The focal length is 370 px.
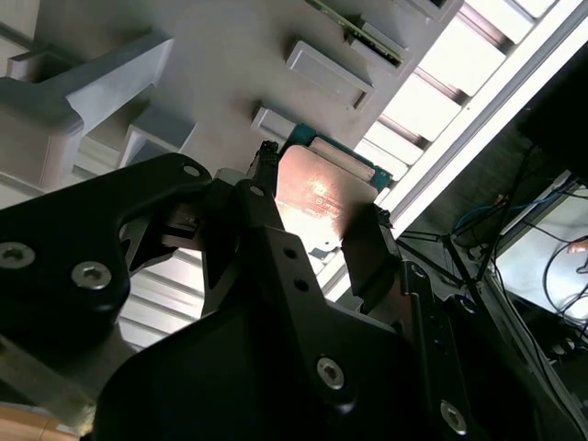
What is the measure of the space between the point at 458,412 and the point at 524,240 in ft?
4.510

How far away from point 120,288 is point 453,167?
274mm

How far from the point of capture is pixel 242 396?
6.0 cm

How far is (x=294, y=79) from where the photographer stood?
24.0 cm

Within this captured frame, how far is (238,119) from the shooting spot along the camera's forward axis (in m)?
0.258

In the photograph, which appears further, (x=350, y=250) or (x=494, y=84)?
(x=494, y=84)

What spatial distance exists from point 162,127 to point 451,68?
0.196 meters

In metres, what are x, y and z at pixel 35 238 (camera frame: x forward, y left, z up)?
(0.065, 0.047, -0.004)

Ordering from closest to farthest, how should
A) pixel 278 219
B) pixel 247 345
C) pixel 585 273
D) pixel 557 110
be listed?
pixel 247 345 → pixel 278 219 → pixel 557 110 → pixel 585 273

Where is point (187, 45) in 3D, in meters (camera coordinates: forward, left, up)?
(0.230, 0.066, 0.110)

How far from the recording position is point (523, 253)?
49.31 inches

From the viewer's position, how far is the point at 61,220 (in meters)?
0.072

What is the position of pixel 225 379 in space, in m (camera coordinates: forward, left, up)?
(0.062, 0.011, -0.027)

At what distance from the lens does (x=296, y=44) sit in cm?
22.1

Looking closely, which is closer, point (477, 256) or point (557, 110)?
point (557, 110)

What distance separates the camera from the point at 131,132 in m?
0.223

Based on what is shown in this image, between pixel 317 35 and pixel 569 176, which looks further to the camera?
pixel 569 176

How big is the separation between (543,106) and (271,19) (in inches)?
45.75

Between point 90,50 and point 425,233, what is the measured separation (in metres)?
1.183

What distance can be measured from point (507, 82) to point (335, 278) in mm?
215

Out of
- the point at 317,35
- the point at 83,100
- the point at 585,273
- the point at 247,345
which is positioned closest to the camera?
the point at 247,345

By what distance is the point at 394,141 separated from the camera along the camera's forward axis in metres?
0.273

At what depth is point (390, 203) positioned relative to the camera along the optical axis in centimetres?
30.4
